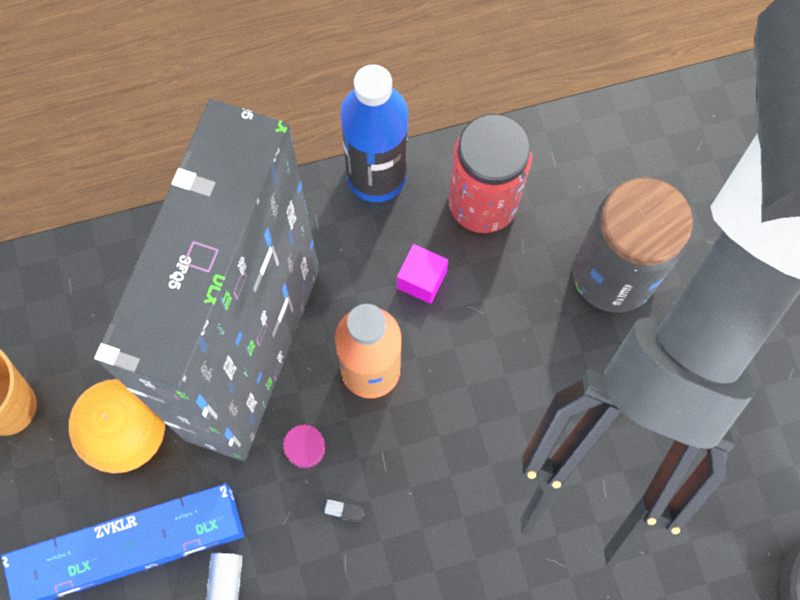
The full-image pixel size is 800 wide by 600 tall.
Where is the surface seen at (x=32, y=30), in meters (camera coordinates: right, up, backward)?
(-0.628, 0.461, -1.842)

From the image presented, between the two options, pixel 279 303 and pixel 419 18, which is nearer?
pixel 279 303

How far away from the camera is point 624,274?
2.959 ft

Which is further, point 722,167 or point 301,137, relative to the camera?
point 301,137

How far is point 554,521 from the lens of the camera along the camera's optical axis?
0.950 meters

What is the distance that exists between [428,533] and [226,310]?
0.331 m

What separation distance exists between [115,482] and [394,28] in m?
1.115

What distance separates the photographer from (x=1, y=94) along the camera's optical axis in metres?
1.806

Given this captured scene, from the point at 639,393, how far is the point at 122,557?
0.533 meters

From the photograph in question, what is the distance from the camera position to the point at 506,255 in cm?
102.2

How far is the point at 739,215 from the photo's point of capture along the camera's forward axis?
1.623 ft

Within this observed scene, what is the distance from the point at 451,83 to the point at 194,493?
42.31 inches

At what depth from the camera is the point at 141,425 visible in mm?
907

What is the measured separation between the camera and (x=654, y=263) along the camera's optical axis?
2.877ft

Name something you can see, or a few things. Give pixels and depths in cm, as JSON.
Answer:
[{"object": "jar", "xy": [632, 244], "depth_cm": 87.2}, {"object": "bottle", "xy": [375, 136], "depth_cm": 90.7}]

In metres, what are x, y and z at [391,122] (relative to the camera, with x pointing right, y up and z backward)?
(-0.007, 0.149, -0.903)

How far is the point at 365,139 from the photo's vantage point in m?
0.911

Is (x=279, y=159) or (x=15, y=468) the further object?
(x=15, y=468)
